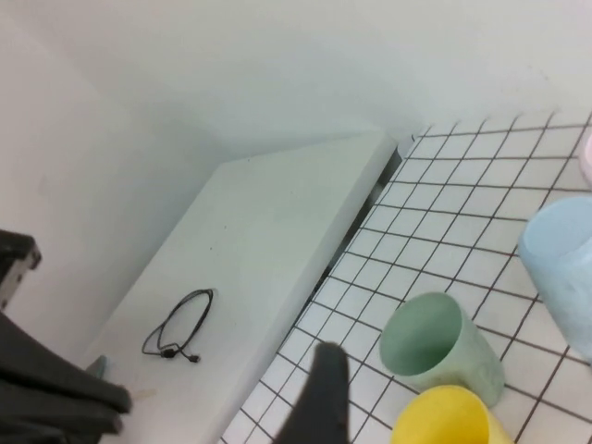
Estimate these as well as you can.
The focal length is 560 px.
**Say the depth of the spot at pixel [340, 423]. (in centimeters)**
I'd estimate 8.4 centimeters.

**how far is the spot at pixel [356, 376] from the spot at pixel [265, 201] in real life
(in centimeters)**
They're about 48.3 centimeters apart.

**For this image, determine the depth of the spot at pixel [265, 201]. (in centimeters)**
The depth is 100.2 centimeters.

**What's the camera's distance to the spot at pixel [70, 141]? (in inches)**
It's 47.6 inches away.

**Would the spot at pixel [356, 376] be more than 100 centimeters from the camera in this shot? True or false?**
False

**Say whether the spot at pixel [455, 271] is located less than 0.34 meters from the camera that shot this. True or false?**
False

